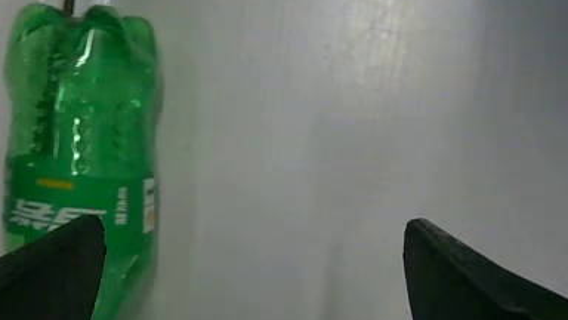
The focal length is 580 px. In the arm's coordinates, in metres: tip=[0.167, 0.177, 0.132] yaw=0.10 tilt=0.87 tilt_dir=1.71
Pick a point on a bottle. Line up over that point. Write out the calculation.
Bottle: pixel (80, 77)
Going straight down, the gripper lands at: (273, 195)
Offset right in the picture ≈ -0.073 m
Offset up in the picture ≈ 0.048 m
Picture right, in the arm's axes = (cos(yaw), sin(yaw)) = (cos(0.10), sin(0.10)) = (0.995, 0.100)
Picture up, in the arm's axes = (-sin(yaw), cos(yaw)) = (-0.100, 0.995)
Move = offset right * picture right + offset up * picture up = -0.073 * (0.995, 0.100) + 0.048 * (-0.100, 0.995) = (-0.077, 0.040) m
Goal = tip + move = (0.167, 0.177) + (-0.077, 0.040) = (0.090, 0.217) m
Length of the move = sqrt((-0.077)^2 + 0.040^2) = 0.087 m
Lined up before the move (within 0.02 m)? 0.087 >= 0.02, so no
